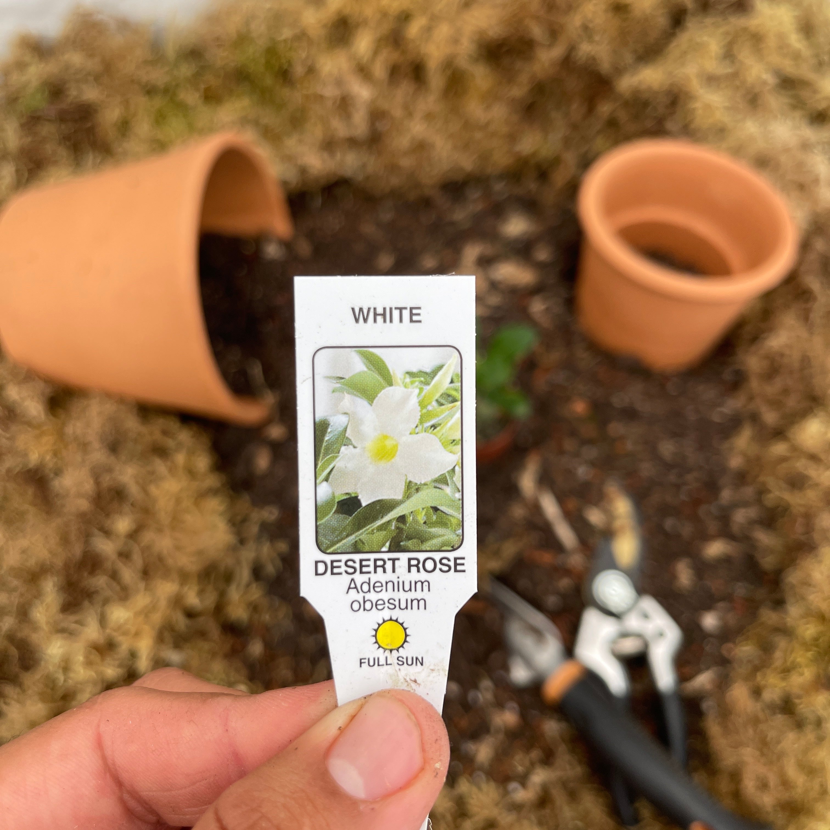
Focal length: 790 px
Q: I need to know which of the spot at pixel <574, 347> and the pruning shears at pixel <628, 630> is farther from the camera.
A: The spot at pixel <574, 347>
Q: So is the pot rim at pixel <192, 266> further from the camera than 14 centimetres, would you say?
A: Yes
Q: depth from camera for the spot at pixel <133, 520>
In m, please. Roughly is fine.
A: 0.35 metres
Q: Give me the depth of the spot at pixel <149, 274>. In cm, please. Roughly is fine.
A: 33 centimetres
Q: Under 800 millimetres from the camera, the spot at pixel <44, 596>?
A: Yes
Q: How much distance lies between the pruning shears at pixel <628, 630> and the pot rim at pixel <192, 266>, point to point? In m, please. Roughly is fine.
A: 0.25 metres
